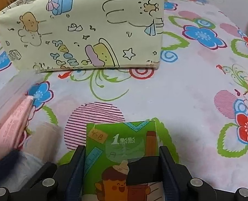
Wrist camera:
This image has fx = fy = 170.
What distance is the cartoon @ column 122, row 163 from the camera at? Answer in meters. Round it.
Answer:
0.10 m.
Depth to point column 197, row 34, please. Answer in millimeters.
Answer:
256 mm.
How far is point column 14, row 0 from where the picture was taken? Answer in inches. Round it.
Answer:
19 in.
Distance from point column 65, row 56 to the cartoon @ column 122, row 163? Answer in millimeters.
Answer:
139 mm.
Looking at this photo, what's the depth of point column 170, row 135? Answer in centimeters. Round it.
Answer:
14 cm.
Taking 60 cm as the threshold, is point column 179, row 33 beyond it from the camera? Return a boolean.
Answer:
False
